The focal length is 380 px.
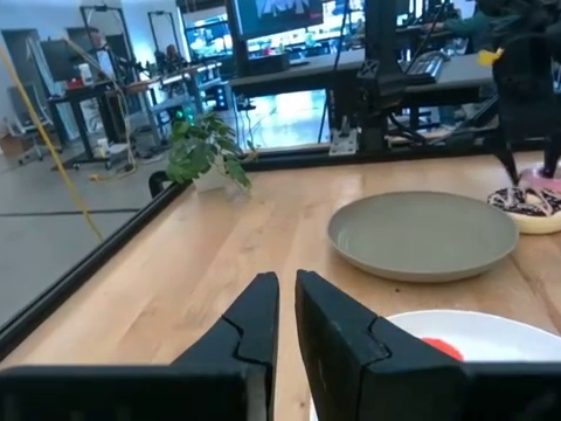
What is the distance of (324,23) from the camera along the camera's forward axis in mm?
1398

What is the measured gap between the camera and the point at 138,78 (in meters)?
3.946

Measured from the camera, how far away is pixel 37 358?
1.139 feet

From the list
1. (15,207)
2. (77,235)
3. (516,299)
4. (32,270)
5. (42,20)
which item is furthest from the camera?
(42,20)

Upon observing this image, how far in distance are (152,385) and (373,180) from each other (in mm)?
652

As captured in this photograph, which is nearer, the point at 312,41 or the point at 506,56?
the point at 506,56

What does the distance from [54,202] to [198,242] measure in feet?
10.451

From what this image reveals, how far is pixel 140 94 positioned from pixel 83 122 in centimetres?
66.4

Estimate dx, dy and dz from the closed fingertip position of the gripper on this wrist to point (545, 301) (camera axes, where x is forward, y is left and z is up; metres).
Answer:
(0.238, -0.230, -0.059)

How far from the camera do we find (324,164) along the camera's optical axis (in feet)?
2.519

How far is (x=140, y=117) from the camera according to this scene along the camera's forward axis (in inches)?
156.27

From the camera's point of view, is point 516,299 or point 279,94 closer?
point 516,299

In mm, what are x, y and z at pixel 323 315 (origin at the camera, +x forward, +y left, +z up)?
(80, -9, -22)

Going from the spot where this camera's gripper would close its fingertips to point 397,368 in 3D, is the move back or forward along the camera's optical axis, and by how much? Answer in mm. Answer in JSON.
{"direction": "back", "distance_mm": 52}

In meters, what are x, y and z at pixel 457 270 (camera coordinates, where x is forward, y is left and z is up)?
(0.365, -0.164, -0.056)

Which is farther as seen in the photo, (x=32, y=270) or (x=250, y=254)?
(x=32, y=270)

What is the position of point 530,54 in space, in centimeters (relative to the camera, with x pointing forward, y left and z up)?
(45.1, -28.0, 17.6)

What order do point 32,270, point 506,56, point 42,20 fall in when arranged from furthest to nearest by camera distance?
point 42,20, point 32,270, point 506,56

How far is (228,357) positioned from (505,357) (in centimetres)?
29.9

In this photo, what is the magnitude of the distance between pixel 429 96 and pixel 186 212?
0.885 meters

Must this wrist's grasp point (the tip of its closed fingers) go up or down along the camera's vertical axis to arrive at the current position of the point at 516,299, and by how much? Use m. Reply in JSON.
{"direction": "down", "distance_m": 0.060}

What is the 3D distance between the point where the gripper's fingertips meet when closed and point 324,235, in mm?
400

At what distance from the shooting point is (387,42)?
65.5 cm

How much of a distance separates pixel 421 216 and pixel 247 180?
297mm

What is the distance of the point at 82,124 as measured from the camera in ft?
12.440

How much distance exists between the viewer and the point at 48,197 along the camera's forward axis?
10.746 ft

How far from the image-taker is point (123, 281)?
0.460 m
